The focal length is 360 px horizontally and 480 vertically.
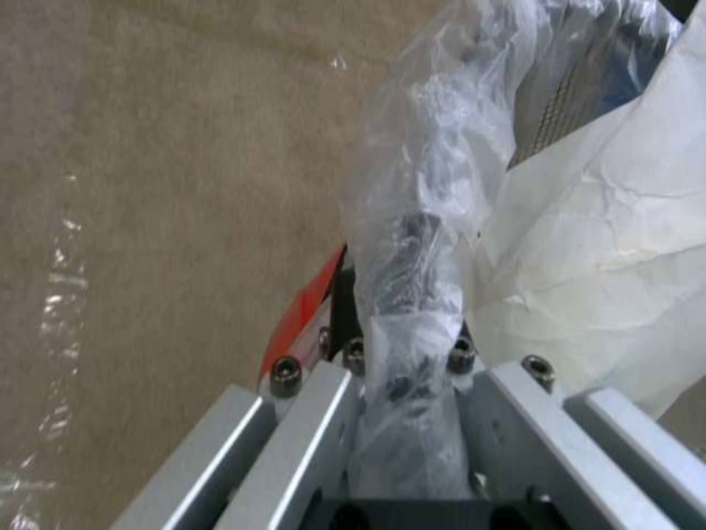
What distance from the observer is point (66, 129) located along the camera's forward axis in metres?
0.493

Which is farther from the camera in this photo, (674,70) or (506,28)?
(674,70)

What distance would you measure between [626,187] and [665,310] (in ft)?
0.148

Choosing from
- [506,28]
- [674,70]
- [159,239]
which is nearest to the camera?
[506,28]

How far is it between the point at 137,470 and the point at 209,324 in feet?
0.464

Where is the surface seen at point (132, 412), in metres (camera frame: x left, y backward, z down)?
(0.244, -0.396, 0.123)

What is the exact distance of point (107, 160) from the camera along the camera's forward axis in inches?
19.60

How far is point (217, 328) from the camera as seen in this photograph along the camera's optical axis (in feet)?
1.524

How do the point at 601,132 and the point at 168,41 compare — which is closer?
the point at 601,132

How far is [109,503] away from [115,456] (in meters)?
0.034

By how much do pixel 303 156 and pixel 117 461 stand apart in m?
0.430

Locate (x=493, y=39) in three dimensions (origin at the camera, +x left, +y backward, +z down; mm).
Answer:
(-51, -129, -61)

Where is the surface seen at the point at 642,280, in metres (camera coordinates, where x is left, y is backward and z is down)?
(-0.135, -0.165, 0.005)

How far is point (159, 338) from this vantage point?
0.434 m

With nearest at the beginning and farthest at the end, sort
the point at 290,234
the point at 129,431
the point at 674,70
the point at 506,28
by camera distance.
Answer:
the point at 506,28 → the point at 674,70 → the point at 129,431 → the point at 290,234

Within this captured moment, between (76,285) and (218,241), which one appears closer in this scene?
(76,285)

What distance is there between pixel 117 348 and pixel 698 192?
50.6cm

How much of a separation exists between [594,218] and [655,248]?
0.090 feet

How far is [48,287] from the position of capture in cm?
41.2

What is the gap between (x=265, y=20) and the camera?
2.428 ft

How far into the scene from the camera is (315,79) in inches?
28.74

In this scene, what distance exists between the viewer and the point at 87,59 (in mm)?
546

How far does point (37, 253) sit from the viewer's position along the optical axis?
1.382 ft
